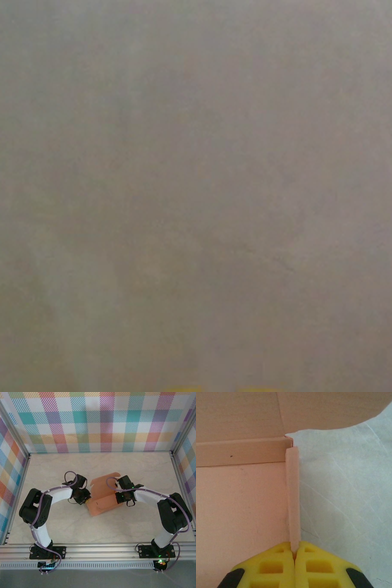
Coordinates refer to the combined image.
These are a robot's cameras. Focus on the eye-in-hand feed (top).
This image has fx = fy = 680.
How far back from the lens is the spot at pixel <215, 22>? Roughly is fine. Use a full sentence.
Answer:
In this image, the depth of the spot at pixel <215, 22> is roughly 3 inches.
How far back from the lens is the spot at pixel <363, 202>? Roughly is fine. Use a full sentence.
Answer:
In this image, the depth of the spot at pixel <363, 202> is roughly 4 inches.
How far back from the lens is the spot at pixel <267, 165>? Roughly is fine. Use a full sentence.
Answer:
In this image, the depth of the spot at pixel <267, 165> is roughly 4 inches.
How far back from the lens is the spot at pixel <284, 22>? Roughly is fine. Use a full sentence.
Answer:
In this image, the depth of the spot at pixel <284, 22> is roughly 3 inches.
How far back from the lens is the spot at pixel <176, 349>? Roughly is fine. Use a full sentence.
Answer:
In this image, the depth of the spot at pixel <176, 349> is roughly 4 inches.
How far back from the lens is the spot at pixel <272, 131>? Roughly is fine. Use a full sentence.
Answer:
In this image, the depth of the spot at pixel <272, 131> is roughly 3 inches.
